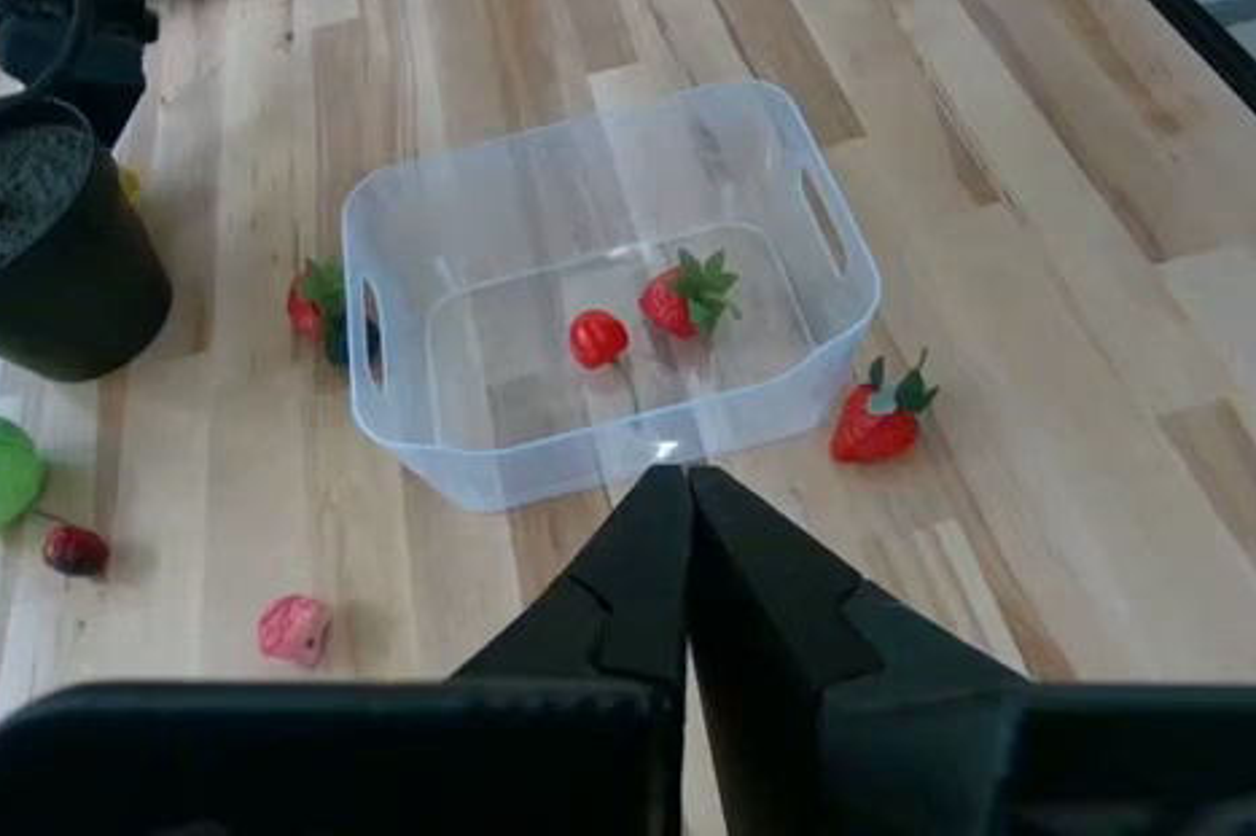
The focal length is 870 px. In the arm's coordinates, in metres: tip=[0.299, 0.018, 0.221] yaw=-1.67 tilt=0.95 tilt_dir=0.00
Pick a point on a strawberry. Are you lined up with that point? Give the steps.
Strawberry: pixel (878, 415)
Going straight down, the gripper lands at: (750, 787)
Gap right in the picture ≈ 0.062 m
Gap up in the picture ≈ 0.132 m
Picture right, in the arm's axes = (cos(yaw), sin(yaw)) = (cos(-1.67), sin(-1.67)) = (-0.099, -0.995)
Picture up, in the arm's axes = (-sin(yaw), cos(yaw)) = (0.995, -0.099)
Move = gap right * picture right + gap up * picture up = 0.062 * (-0.099, -0.995) + 0.132 * (0.995, -0.099) = (0.125, -0.075) m
Goal = tip + move = (0.299, 0.018) + (0.125, -0.075) = (0.424, -0.057) m
Distance to move = sqrt(0.125^2 + (-0.075)^2) = 0.146 m
Lined up (within 0.02 m)? 0.146 >= 0.02, so no
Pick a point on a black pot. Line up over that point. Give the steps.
Black pot: pixel (65, 310)
Going straight down, the gripper lands at: (750, 787)
Gap right in the picture ≈ -0.284 m
Gap up in the picture ≈ 0.189 m
Picture right, in the arm's axes = (cos(yaw), sin(yaw)) = (cos(-1.67), sin(-1.67)) = (-0.099, -0.995)
Picture up, in the arm's axes = (-sin(yaw), cos(yaw)) = (0.995, -0.099)
Move = gap right * picture right + gap up * picture up = -0.284 * (-0.099, -0.995) + 0.189 * (0.995, -0.099) = (0.216, 0.264) m
Goal = tip + move = (0.299, 0.018) + (0.216, 0.264) = (0.515, 0.282) m
Distance to move = sqrt(0.216^2 + 0.264^2) = 0.341 m
Lined up before moving (within 0.02 m)? 0.341 >= 0.02, so no
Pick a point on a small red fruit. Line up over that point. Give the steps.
Small red fruit: pixel (598, 329)
Going straight down, the gripper lands at: (750, 787)
Gap right in the picture ≈ -0.051 m
Gap up in the picture ≈ 0.184 m
Picture right, in the arm's axes = (cos(yaw), sin(yaw)) = (cos(-1.67), sin(-1.67)) = (-0.099, -0.995)
Picture up, in the arm's axes = (-sin(yaw), cos(yaw)) = (0.995, -0.099)
Move = gap right * picture right + gap up * picture up = -0.051 * (-0.099, -0.995) + 0.184 * (0.995, -0.099) = (0.188, 0.033) m
Goal = tip + move = (0.299, 0.018) + (0.188, 0.033) = (0.487, 0.051) m
Distance to move = sqrt(0.188^2 + 0.033^2) = 0.191 m
Lined up before moving (within 0.02 m)? 0.191 >= 0.02, so no
